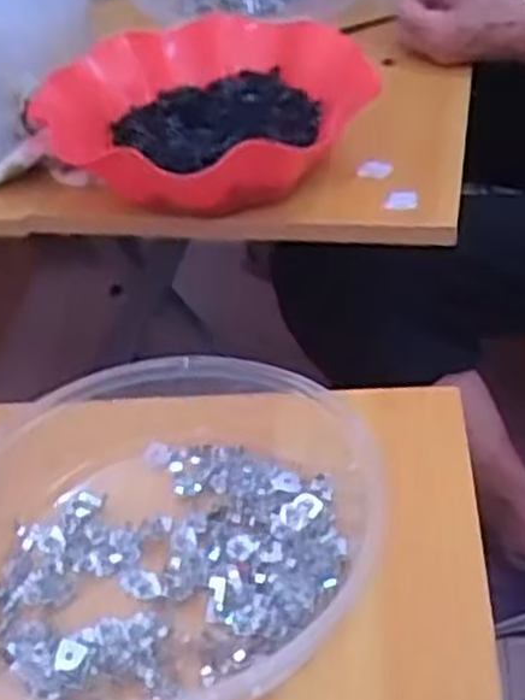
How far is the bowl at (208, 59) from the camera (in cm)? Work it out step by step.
Opposite edges: (33, 93), (380, 90)
Physical size ~ 24.3 cm
Size in the image = sqrt((380 - 33)**2 + (93 - 90)**2) = 347 px
Focal length ~ 920 px
Distance from the camera = focal length * physical size / size in the image = 920 * 24.3 / 347 = 64.4 cm
